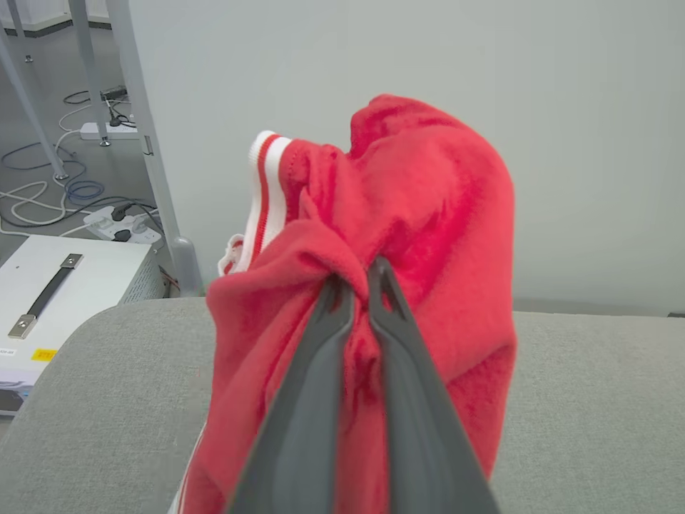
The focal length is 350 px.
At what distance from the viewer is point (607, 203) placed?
575 mm

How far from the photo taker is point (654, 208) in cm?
57.7

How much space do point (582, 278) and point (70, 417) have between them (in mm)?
858

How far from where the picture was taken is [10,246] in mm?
918

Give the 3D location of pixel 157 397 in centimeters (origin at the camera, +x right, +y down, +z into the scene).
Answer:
(-18.7, 14.1, 35.3)

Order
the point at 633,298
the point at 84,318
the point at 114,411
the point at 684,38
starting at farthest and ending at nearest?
the point at 633,298
the point at 84,318
the point at 684,38
the point at 114,411

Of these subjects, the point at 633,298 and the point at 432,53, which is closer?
the point at 432,53

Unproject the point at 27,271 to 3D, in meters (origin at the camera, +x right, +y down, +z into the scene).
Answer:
(-0.616, 0.029, 0.667)

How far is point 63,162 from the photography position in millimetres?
1217

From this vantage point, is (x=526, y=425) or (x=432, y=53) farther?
(x=432, y=53)

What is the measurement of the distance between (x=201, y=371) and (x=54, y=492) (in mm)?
150

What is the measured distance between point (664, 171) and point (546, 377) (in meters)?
0.403

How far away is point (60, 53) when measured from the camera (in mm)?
1989

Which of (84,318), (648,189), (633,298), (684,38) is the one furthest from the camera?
(633,298)

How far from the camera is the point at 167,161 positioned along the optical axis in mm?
560

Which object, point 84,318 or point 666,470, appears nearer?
point 666,470

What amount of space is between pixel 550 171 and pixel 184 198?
2.016 ft

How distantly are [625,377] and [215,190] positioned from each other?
2.176 feet

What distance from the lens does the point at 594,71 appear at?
1.412 ft

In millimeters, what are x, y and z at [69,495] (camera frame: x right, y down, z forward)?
(-230, 201, 288)

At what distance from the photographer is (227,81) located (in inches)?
18.24

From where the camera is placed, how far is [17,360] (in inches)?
21.47

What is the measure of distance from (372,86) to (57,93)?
1909 mm
